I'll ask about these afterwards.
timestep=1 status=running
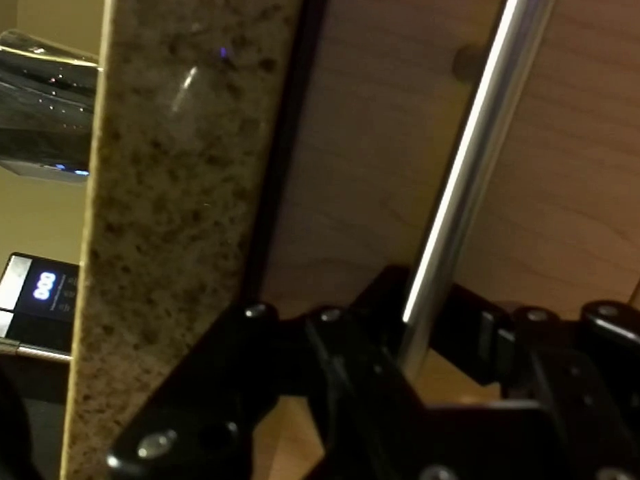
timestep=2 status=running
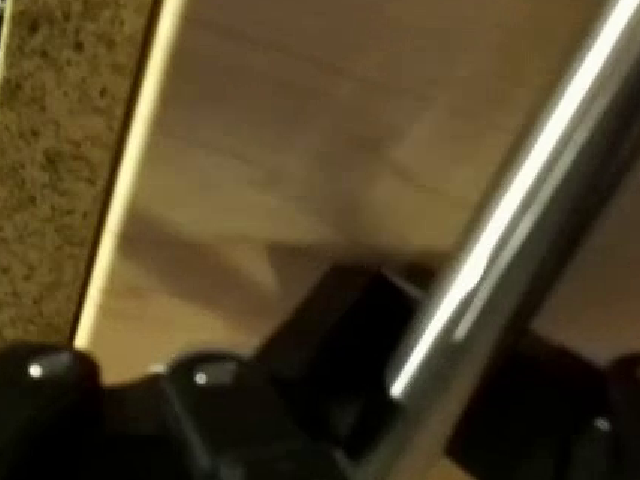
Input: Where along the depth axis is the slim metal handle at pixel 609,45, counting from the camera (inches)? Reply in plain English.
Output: The range from the camera to the slim metal handle at pixel 609,45 is 4.7 in.
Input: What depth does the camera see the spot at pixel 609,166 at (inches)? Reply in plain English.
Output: Along the camera's viewing axis, the spot at pixel 609,166 is 4.9 in out.
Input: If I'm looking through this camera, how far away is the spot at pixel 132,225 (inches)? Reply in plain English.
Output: Along the camera's viewing axis, the spot at pixel 132,225 is 6.1 in out.
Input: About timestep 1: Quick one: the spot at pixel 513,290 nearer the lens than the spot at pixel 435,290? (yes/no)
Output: no
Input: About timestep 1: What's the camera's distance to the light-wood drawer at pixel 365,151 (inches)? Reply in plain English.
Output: In camera coordinates, the light-wood drawer at pixel 365,151 has a depth of 5.9 in.
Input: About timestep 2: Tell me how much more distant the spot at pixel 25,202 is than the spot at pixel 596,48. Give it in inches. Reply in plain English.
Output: The spot at pixel 25,202 is more remote from the camera than the spot at pixel 596,48 by 8.9 in.
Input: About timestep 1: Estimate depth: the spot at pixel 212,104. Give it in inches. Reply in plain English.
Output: The camera is separated from the spot at pixel 212,104 by 4.5 in.
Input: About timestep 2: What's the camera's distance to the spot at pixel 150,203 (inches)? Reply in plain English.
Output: In camera coordinates, the spot at pixel 150,203 has a depth of 6.0 in.
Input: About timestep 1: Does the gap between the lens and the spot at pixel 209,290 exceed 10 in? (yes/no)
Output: no
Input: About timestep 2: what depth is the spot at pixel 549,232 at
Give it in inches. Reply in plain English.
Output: The spot at pixel 549,232 is at a depth of 5.0 in.
